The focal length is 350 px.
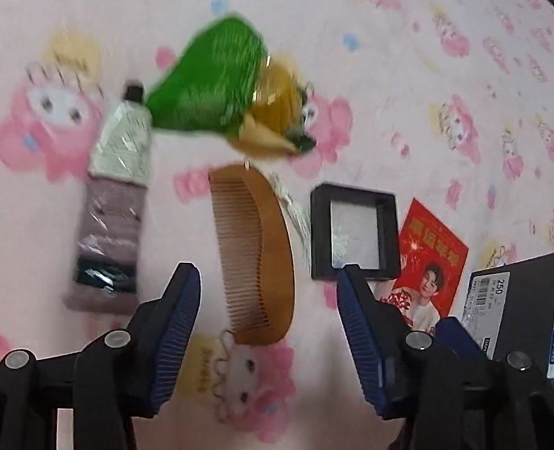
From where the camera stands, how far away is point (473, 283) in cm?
32.0

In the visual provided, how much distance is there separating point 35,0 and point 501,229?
50.9 cm

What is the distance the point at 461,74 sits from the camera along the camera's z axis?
15.13 inches

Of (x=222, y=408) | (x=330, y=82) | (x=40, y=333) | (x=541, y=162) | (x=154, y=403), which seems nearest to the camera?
(x=154, y=403)

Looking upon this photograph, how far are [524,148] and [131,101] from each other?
21.22 inches

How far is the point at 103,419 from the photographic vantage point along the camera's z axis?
53 mm

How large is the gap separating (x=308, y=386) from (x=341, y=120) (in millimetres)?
207

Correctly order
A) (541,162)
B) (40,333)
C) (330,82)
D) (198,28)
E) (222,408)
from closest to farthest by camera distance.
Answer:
(40,333) < (222,408) < (198,28) < (330,82) < (541,162)

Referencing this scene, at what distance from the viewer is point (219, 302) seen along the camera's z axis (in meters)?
0.209

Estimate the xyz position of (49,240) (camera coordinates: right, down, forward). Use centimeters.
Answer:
(-12.4, 1.2, 16.4)

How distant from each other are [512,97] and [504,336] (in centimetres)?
40.3

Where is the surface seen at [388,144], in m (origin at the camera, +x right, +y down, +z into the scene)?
(0.099, -0.069, 0.295)

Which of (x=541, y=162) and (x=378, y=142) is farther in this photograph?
(x=541, y=162)

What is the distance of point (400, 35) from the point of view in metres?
0.335

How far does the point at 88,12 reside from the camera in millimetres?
186

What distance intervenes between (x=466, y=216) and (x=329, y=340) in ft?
0.657

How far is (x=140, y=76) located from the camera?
203 millimetres

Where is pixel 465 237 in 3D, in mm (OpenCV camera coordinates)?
(191, 18, 321)

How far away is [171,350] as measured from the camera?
0.083 meters

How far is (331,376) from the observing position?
234 millimetres

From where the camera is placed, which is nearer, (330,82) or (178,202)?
(178,202)

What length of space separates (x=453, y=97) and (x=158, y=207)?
0.350 meters

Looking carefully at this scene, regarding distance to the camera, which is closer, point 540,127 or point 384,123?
point 384,123
